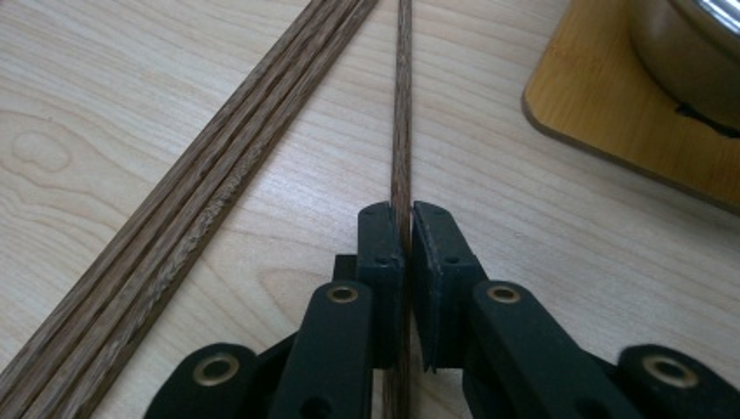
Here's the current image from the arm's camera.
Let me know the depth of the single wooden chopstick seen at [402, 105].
13.2 centimetres

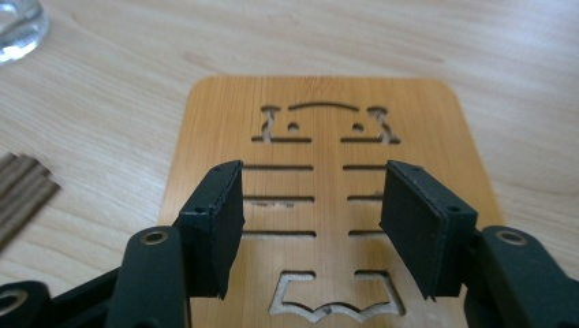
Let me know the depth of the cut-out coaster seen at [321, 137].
14.3 centimetres

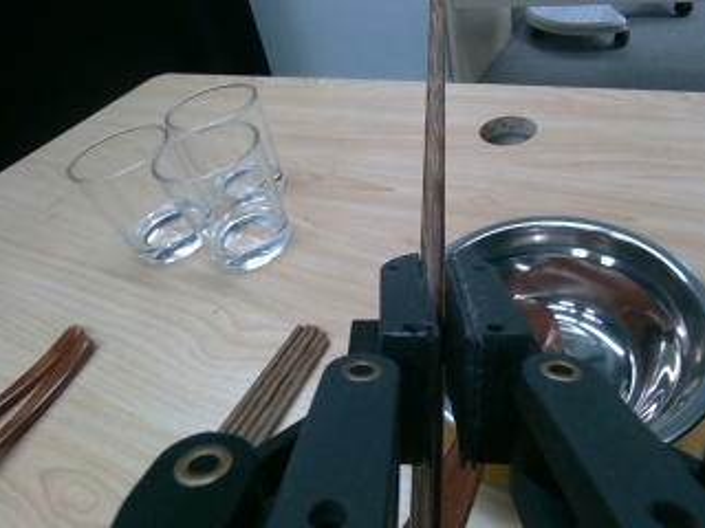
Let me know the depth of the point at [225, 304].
33.7 centimetres

